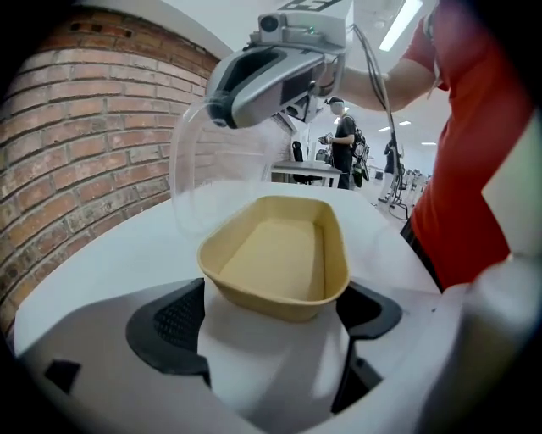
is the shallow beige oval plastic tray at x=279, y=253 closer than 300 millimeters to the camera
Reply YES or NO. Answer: YES
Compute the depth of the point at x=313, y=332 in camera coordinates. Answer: approximately 76 millimeters
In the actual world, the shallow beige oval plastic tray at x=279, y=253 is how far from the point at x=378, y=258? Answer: approximately 142 millimeters
